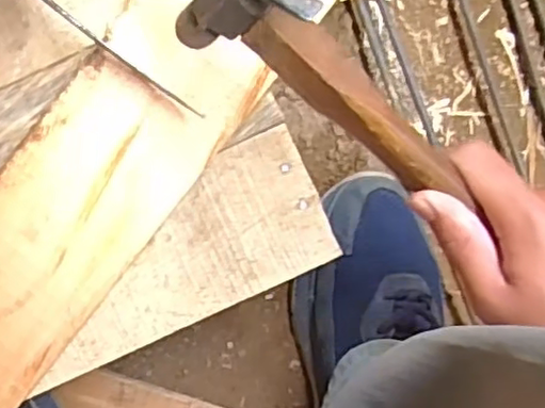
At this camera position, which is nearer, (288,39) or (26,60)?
(288,39)

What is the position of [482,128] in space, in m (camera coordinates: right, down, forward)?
(0.183, -0.067, 0.607)

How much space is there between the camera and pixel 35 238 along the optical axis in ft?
1.310

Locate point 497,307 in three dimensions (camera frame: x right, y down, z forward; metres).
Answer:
(0.104, 0.048, 0.329)

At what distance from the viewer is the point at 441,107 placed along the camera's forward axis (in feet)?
1.965

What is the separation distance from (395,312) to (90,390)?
0.746ft

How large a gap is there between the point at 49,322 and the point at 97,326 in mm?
29

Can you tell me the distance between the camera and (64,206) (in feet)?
1.317

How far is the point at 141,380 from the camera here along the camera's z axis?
0.497 meters

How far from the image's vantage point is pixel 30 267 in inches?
15.75

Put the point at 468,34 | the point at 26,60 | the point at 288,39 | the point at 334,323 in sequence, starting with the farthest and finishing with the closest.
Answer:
the point at 468,34, the point at 334,323, the point at 26,60, the point at 288,39

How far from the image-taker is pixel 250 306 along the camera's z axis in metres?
0.510

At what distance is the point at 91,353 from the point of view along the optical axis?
0.410 metres

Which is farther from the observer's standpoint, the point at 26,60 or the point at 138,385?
the point at 138,385

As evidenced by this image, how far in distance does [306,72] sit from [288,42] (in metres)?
0.017

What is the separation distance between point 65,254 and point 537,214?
260 mm

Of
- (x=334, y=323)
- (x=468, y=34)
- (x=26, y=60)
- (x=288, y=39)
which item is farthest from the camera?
(x=468, y=34)

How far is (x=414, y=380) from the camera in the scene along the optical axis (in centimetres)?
33.5

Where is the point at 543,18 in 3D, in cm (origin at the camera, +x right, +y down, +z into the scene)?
(24.0, -16.6, 61.7)

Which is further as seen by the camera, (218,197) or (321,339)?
(321,339)

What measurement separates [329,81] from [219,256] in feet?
0.484

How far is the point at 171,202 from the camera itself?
410mm

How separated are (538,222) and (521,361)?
2.98 inches
